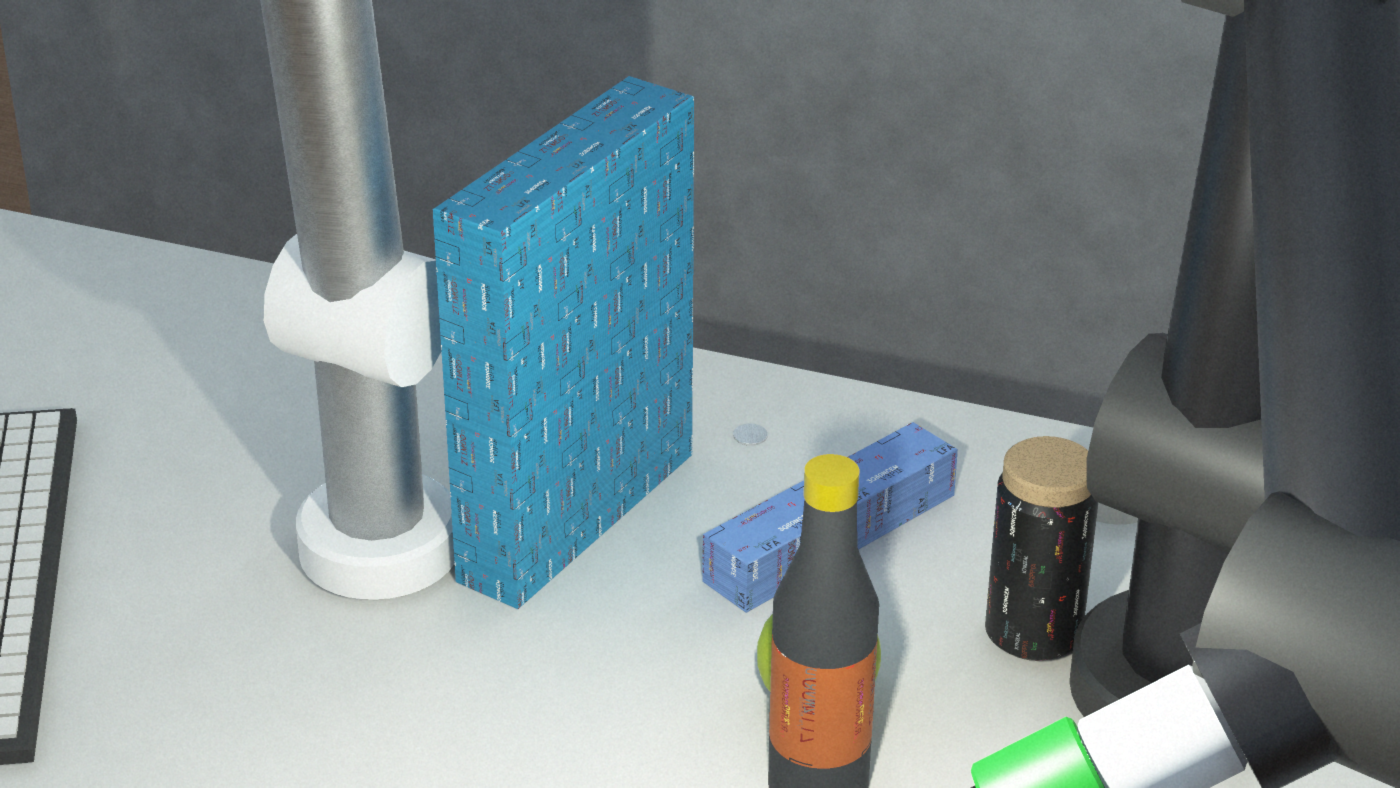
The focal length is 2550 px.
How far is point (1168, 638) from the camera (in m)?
1.517
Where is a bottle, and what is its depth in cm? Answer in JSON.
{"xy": [824, 642], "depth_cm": 141.8}
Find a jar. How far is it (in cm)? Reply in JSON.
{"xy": [1040, 549], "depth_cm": 155.5}
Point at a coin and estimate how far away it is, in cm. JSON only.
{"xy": [750, 434], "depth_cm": 181.0}
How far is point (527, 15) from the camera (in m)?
2.217
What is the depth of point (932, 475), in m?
1.725
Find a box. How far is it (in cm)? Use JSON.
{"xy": [773, 526], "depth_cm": 165.9}
